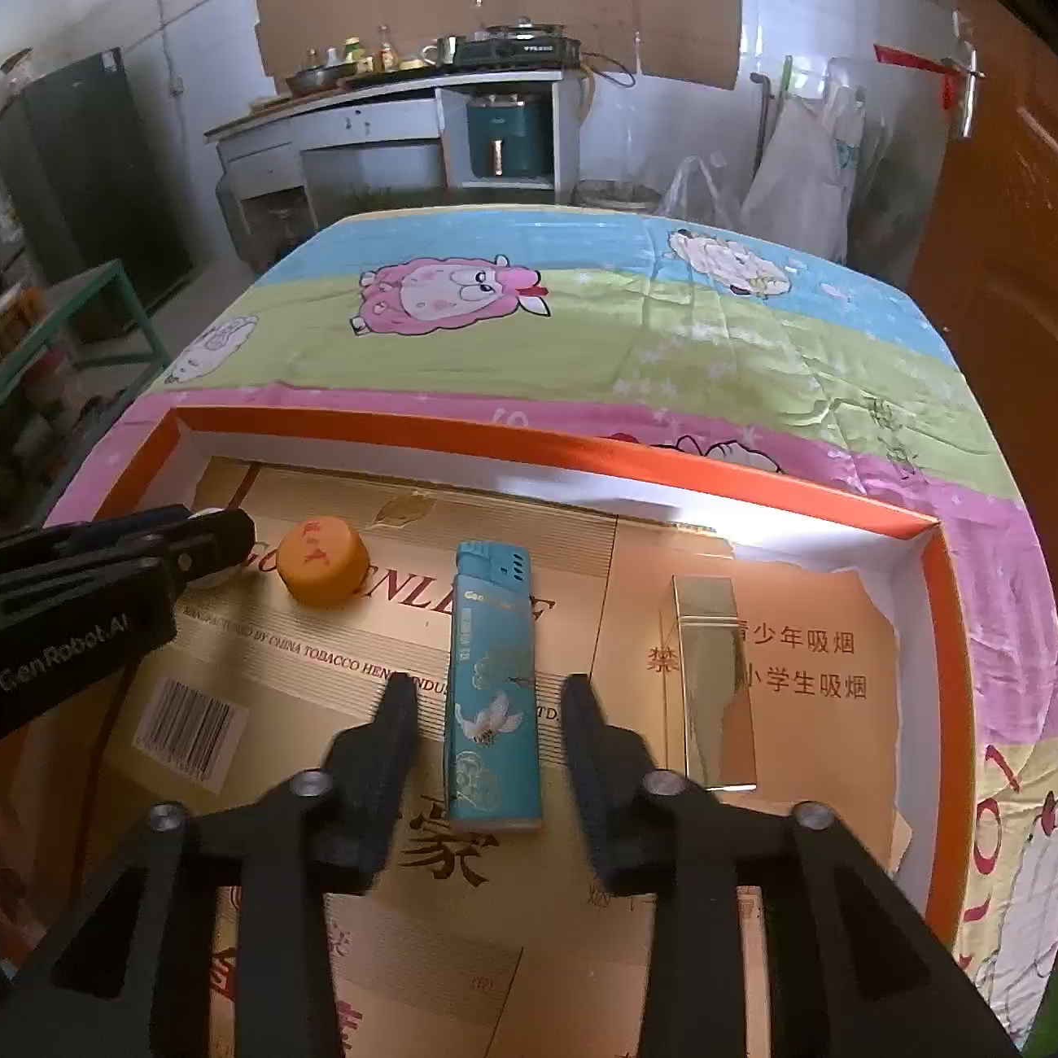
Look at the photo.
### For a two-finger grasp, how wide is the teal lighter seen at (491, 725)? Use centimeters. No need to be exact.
2 centimeters

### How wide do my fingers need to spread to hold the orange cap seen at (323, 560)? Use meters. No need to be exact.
0.03 meters

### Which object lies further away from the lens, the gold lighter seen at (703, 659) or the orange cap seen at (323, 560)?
the orange cap

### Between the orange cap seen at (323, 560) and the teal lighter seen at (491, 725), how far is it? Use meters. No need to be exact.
0.07 meters

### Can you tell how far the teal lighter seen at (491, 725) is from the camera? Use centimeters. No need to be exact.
12 centimeters

